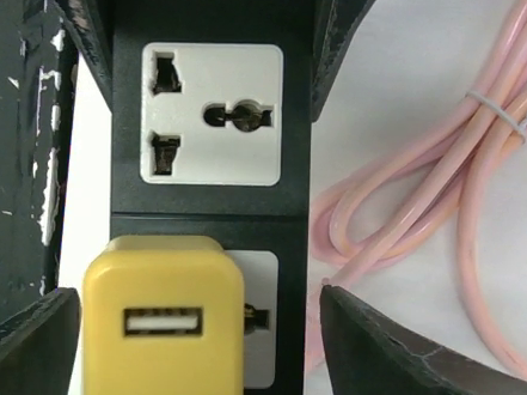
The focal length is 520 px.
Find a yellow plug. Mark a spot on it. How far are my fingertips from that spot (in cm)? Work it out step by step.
Where the fingertips would meet: pixel (197, 296), depth ≈ 15.0 cm
Yellow plug: pixel (165, 280), depth ≈ 7.9 cm
Forward = object depth − fingertip depth = 7.9 − 15.0 = -7.1 cm
Right of the fingertips ≈ -0.4 cm
Down from the fingertips ≈ -1.0 cm
Total distance = √(forward² + right² + down²) = √((-7.1)² + (-0.4)² + (-1.0)²) = 7.2 cm
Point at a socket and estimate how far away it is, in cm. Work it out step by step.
Position in the image: (210, 127)
Edge pixels: (210, 185), (213, 44)
Span in the image = √((213 − 210)² + (185 − 44)²) = 141 px
Actual span ≈ 3.4 cm
Distance from the camera = focal length × actual span ÷ span in the image = 520 × 3.4 ÷ 141 = 12.5 cm
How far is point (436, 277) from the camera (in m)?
0.23
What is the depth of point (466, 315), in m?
0.23
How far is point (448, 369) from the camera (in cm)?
8.5
